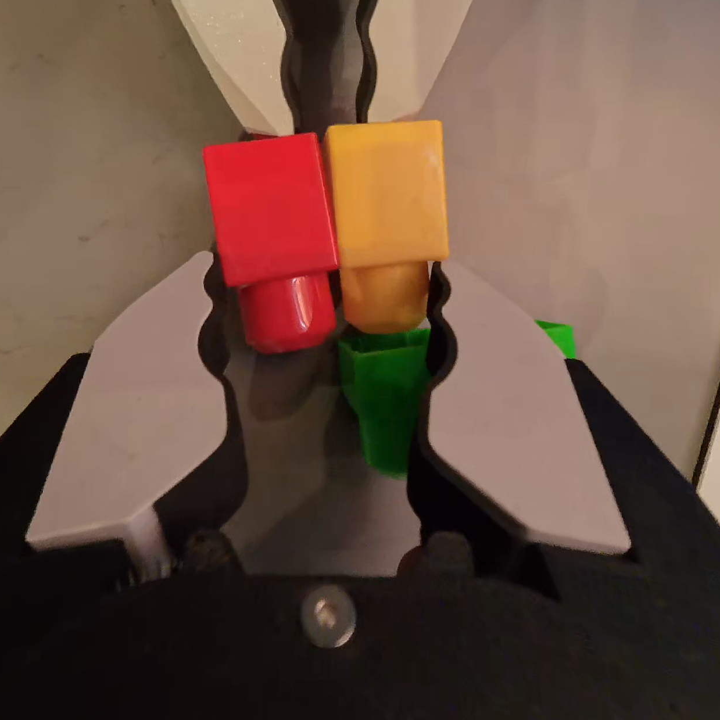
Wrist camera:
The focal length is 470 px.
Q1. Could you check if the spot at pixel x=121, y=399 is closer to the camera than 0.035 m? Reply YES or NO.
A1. NO.

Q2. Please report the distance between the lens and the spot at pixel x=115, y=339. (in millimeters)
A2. The depth is 92 mm.

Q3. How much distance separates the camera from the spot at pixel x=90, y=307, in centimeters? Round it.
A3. The depth is 14 cm.

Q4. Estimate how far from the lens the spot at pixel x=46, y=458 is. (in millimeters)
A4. 71 mm or so.

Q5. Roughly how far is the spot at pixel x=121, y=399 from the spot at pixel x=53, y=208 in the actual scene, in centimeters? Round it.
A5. Somewhere around 10 cm.

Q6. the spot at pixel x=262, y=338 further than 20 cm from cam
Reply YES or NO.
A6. NO.

